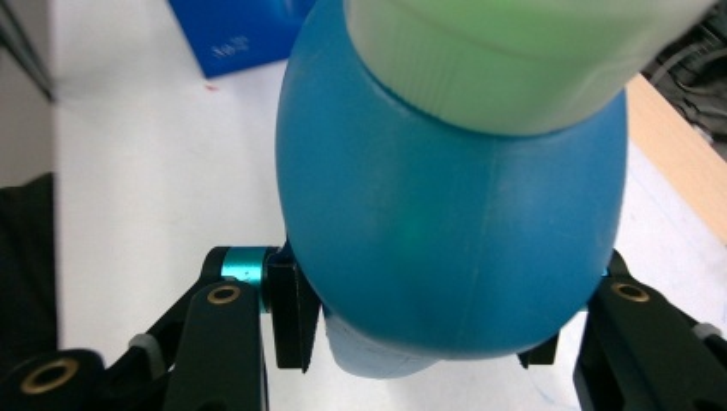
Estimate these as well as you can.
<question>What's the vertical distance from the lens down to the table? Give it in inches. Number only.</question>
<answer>11.2</answer>
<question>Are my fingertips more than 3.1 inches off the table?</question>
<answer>Yes.</answer>
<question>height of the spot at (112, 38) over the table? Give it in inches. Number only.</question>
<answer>0.0</answer>
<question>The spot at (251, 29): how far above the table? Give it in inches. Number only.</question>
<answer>1.8</answer>
